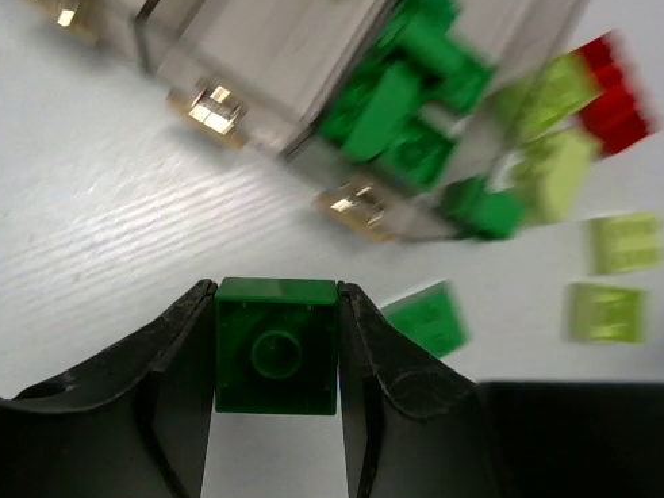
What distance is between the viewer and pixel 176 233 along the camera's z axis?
0.26 metres

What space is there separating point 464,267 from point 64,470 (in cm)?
26.6

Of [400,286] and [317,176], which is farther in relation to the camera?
[400,286]

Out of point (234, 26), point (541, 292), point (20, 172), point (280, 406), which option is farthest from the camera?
point (541, 292)

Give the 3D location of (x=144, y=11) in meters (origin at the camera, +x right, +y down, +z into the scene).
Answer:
(-0.072, -0.091, 0.196)

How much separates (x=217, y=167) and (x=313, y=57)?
7.8cm

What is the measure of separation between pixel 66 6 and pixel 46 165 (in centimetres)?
7.7

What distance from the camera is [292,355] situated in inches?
5.38

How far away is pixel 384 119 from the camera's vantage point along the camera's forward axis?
0.781 feet

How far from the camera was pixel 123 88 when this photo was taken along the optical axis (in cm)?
25.1

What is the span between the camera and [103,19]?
0.20 meters

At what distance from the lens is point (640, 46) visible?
1.094ft

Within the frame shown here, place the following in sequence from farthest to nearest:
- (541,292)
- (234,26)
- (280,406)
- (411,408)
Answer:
(541,292)
(234,26)
(280,406)
(411,408)

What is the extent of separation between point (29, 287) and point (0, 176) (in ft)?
0.18

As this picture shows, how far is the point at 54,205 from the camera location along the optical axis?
0.795ft

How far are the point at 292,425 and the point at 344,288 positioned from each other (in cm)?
15.7

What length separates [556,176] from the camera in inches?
11.01

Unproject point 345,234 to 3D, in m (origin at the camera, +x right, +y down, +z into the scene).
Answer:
(0.007, -0.008, 0.280)

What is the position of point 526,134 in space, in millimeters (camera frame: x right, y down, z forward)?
(104, -61, 289)

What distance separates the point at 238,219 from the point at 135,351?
0.583 ft

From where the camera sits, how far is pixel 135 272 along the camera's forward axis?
25.2 cm

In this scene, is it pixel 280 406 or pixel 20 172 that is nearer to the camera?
pixel 280 406

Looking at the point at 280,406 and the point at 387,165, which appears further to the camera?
the point at 387,165
